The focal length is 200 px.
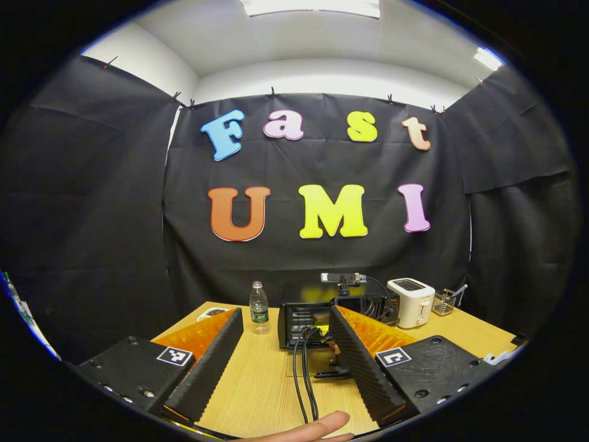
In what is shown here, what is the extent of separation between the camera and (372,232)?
34.76 inches

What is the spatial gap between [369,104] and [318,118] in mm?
413

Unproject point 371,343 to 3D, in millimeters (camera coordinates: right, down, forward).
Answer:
(43, 77, 82)

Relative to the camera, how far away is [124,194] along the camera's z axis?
1.963 ft

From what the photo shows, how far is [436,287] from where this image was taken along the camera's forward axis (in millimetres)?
818

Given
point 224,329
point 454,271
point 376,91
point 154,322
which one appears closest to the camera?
point 224,329

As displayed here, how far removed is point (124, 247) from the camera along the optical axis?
1.928 ft

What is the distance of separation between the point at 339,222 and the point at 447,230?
2.137 ft

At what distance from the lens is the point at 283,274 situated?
0.862 m

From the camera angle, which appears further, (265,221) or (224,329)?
(265,221)

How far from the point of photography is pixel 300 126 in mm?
963

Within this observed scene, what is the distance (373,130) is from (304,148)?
1.543ft

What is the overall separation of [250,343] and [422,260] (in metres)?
0.919

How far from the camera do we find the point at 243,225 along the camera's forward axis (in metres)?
0.893

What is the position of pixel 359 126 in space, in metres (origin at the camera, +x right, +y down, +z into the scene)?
(0.386, -0.630, 0.986)

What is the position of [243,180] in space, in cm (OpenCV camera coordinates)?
(-24.9, -22.4, 91.6)

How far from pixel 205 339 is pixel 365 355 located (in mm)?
88

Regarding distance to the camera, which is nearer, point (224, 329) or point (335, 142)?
point (224, 329)

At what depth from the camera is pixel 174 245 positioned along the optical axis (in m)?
0.860

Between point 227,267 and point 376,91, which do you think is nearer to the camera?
point 227,267

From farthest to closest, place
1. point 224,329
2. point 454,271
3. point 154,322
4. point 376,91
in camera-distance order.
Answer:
point 376,91, point 454,271, point 154,322, point 224,329

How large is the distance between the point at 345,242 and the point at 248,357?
2.211 feet

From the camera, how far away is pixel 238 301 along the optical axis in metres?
0.850
